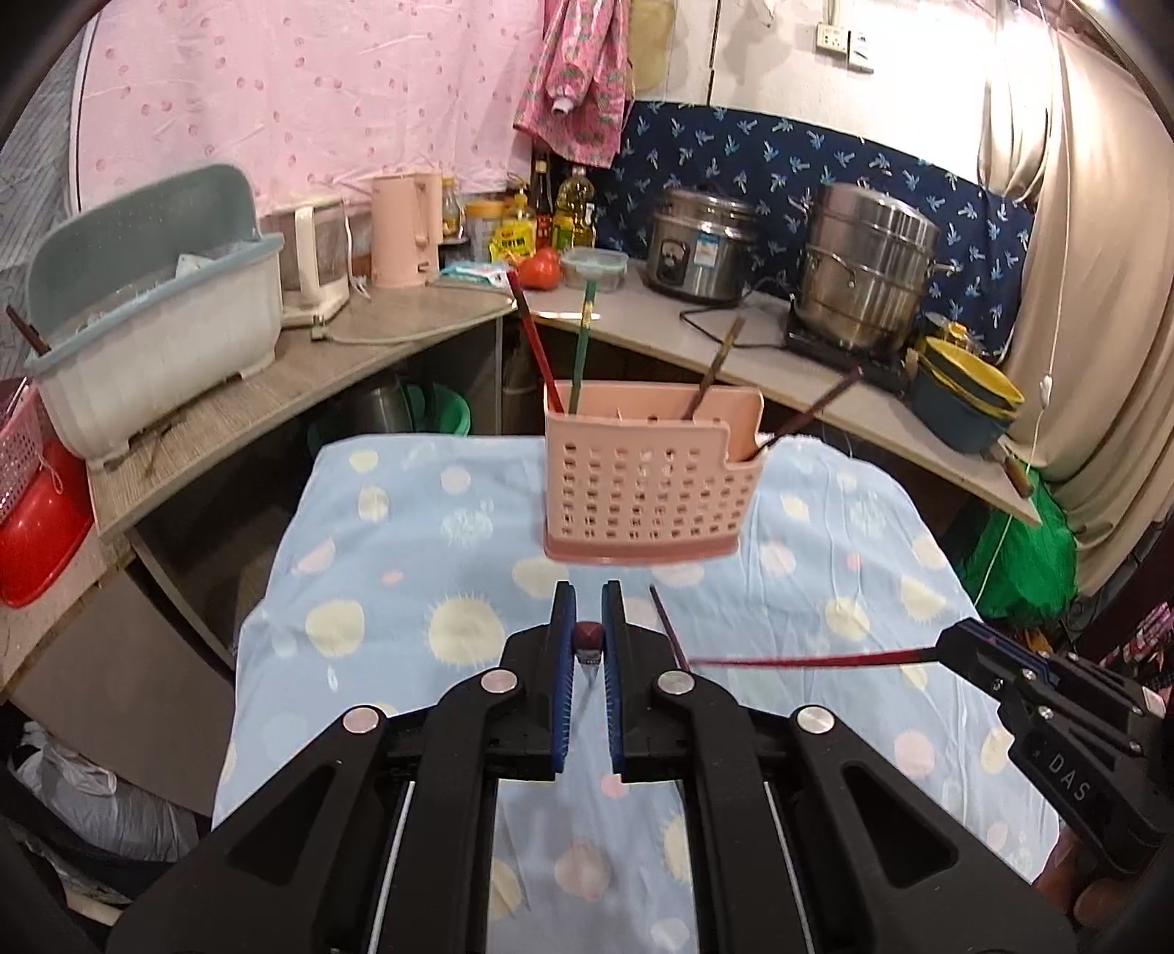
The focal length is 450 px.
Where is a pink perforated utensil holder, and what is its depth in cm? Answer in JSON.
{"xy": [642, 485], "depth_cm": 35.5}
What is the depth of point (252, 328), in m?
0.451
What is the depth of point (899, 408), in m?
0.710
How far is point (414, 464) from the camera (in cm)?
45.4
